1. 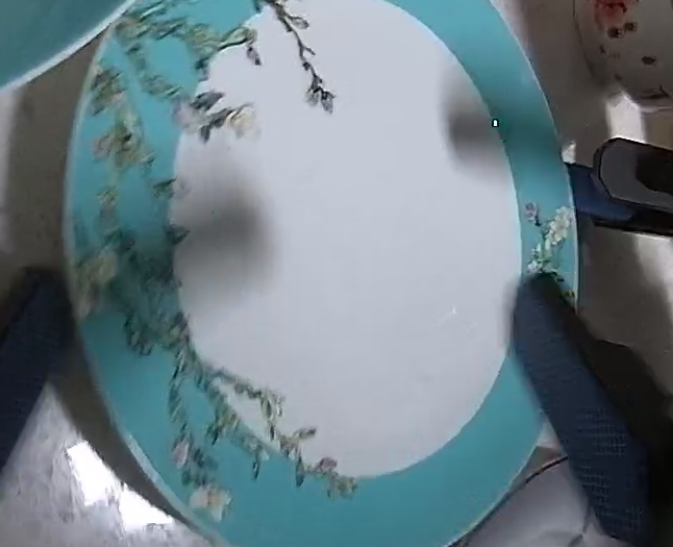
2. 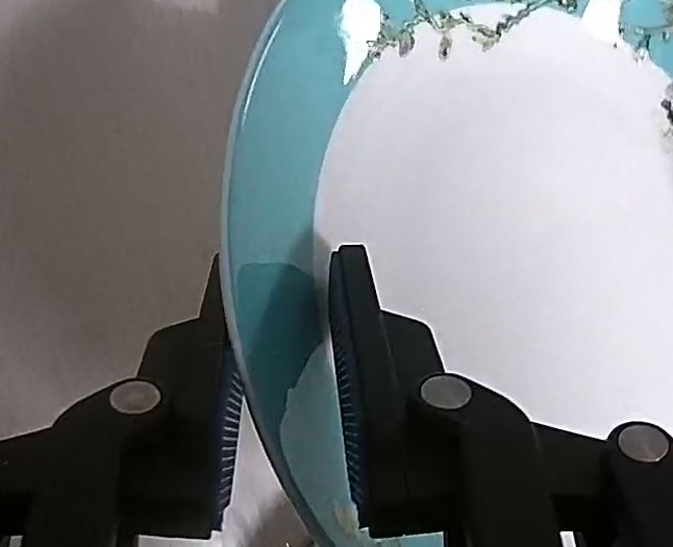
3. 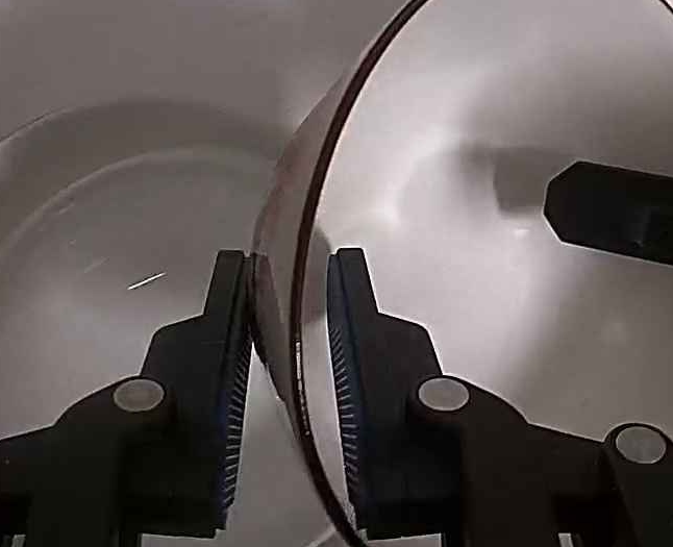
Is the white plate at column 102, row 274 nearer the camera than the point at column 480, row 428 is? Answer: Nope.
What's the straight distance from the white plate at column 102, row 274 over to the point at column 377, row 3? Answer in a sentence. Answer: The white plate at column 102, row 274 and the point at column 377, row 3 sit about 200 mm from each other.
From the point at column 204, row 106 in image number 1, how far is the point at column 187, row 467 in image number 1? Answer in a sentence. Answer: distance from the point at column 204, row 106 in image number 1 to the point at column 187, row 467 in image number 1 is roughly 94 mm
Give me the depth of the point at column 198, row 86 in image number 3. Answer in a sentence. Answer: In camera coordinates, the point at column 198, row 86 in image number 3 has a depth of 279 mm.
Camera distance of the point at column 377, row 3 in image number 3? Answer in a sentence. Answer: Seen from the camera, the point at column 377, row 3 in image number 3 lies at a depth of 324 mm.
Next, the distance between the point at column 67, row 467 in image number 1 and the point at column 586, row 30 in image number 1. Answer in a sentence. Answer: The distance of the point at column 67, row 467 in image number 1 from the point at column 586, row 30 in image number 1 is about 345 mm.
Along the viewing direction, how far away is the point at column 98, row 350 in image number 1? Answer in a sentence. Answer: Relative to the camera, the point at column 98, row 350 in image number 1 sits at a depth of 134 mm.
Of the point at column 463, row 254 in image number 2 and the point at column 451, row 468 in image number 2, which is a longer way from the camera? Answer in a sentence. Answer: Comparing the point at column 451, row 468 in image number 2 and the point at column 463, row 254 in image number 2, the more distant object is the point at column 463, row 254 in image number 2.
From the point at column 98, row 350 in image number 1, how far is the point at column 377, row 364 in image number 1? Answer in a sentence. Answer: The distance from the point at column 98, row 350 in image number 1 to the point at column 377, row 364 in image number 1 is 101 mm.
